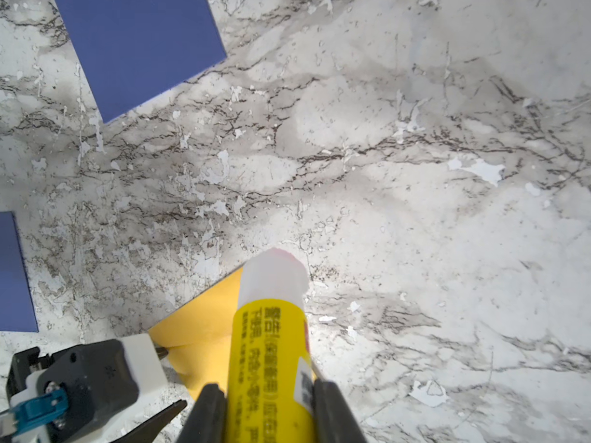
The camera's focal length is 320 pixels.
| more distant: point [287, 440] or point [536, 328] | Point [536, 328] |
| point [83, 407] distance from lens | 131 millimetres |
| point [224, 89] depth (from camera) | 228 millimetres |
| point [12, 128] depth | 249 millimetres |
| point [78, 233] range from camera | 260 millimetres |
